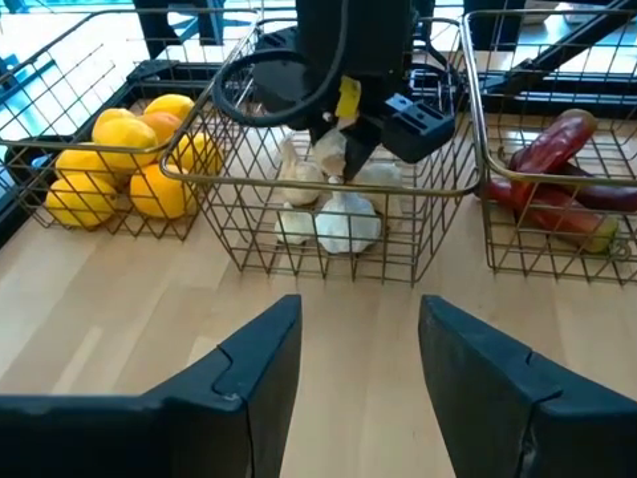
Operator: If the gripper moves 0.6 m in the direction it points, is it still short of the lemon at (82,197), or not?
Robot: No
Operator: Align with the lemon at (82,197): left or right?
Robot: Going by the photo, left.
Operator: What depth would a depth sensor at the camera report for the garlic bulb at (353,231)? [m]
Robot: About 0.371 m from the camera.
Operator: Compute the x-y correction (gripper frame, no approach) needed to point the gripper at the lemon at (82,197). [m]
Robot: The in-plane displacement from the gripper axis to the lemon at (82,197) amounts to 0.240 m left and 0.044 m down.
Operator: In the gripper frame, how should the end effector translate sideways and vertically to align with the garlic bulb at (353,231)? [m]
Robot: The gripper should go 0.017 m right and 0.062 m down.
